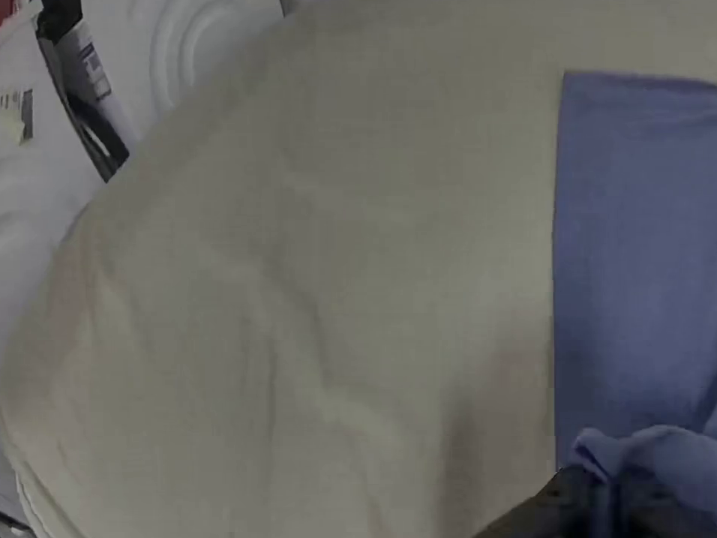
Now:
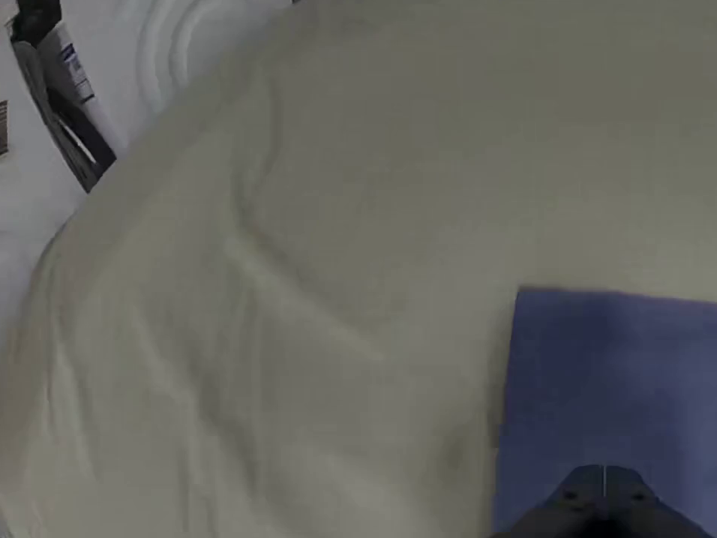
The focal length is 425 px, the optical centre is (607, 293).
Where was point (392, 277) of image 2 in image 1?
[422, 179]
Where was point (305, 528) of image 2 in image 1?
[357, 334]
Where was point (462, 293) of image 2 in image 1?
[474, 183]
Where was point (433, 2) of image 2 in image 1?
[421, 7]
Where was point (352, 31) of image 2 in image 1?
[353, 31]
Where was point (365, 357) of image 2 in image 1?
[406, 224]
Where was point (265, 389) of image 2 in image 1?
[325, 254]
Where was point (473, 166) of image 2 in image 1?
[474, 114]
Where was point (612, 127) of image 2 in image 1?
[575, 86]
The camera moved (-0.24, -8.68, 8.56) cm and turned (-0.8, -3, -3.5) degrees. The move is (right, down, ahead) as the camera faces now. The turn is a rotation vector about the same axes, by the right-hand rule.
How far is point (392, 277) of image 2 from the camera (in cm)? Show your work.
In image 1: (422, 179)
Lens distortion: too large to triangulate
Depth ~ 20.5 cm
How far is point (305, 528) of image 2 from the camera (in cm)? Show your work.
In image 1: (357, 334)
Lens distortion: too large to triangulate
Depth ~ 13.0 cm
